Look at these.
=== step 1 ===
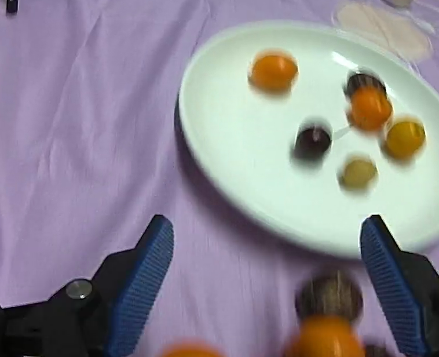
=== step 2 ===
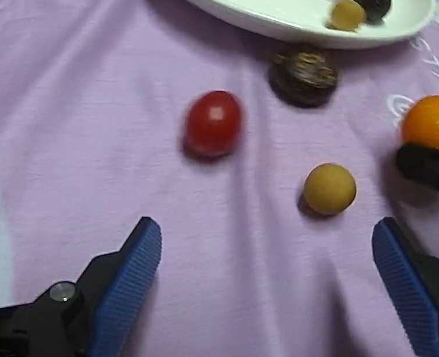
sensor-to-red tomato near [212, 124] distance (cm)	16
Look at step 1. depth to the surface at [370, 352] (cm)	17
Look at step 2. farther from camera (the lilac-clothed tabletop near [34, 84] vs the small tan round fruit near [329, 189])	lilac-clothed tabletop
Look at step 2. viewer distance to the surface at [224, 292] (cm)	14
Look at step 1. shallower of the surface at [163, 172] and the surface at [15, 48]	surface at [163, 172]
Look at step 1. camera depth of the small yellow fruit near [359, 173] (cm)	25
